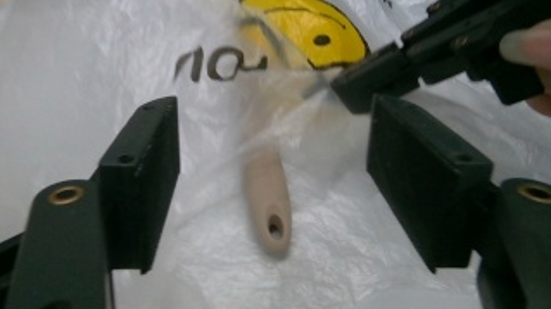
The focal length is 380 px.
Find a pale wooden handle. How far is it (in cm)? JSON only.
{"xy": [266, 201], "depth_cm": 20.4}
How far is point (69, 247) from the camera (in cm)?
5.3
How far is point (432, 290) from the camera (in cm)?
18.2
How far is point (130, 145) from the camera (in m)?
0.076
